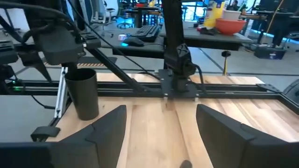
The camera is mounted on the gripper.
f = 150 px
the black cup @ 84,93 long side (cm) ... 14.2
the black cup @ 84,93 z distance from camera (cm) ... 37.1
